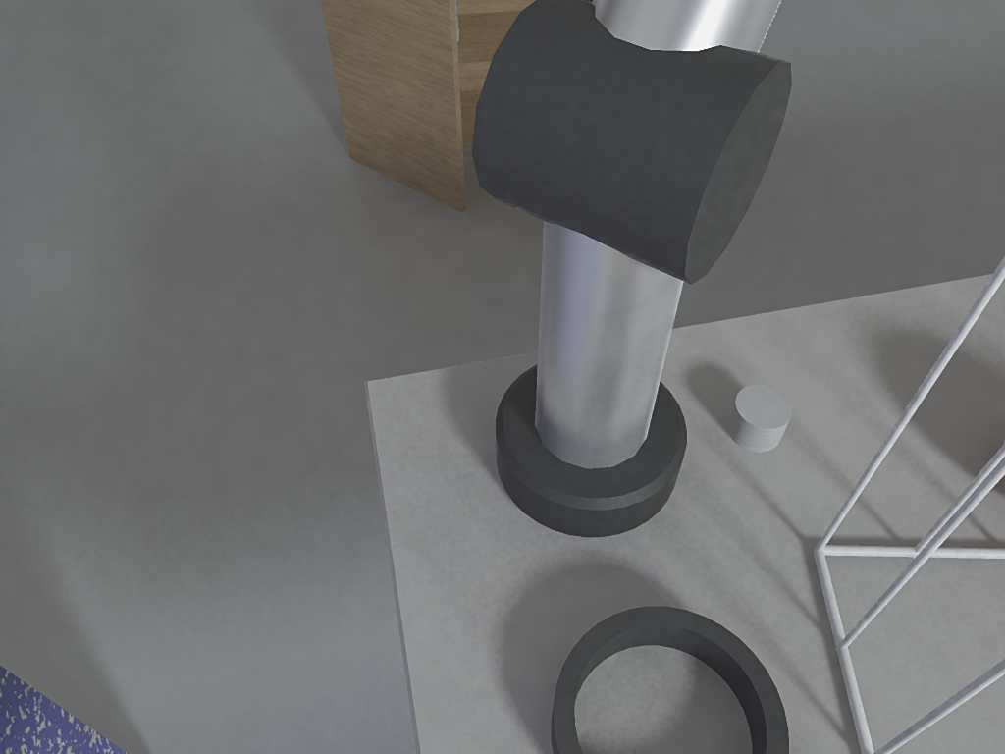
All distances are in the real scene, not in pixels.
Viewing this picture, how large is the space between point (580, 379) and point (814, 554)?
0.155 m

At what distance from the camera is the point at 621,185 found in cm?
23.8

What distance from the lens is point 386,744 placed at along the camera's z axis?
3.244ft

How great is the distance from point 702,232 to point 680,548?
19.6cm

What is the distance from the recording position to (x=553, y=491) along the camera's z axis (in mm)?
371

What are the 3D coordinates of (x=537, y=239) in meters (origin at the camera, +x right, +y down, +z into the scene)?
(0.069, -0.274, 1.578)

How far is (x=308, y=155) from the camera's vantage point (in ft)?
5.764

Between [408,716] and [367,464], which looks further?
[367,464]

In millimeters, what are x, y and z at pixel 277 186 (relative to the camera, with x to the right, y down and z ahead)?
(-480, -407, 1690)

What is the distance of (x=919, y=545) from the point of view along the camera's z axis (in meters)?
0.377

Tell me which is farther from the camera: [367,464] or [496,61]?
[367,464]

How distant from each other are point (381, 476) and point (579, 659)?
144mm

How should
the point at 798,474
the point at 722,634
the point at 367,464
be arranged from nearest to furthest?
the point at 722,634
the point at 798,474
the point at 367,464

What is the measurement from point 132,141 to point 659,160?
1.857m

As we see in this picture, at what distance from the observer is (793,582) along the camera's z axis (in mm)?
378

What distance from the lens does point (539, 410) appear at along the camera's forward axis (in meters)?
0.376

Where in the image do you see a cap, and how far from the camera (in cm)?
[759, 417], 41.2 cm

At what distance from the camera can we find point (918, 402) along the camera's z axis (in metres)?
0.290
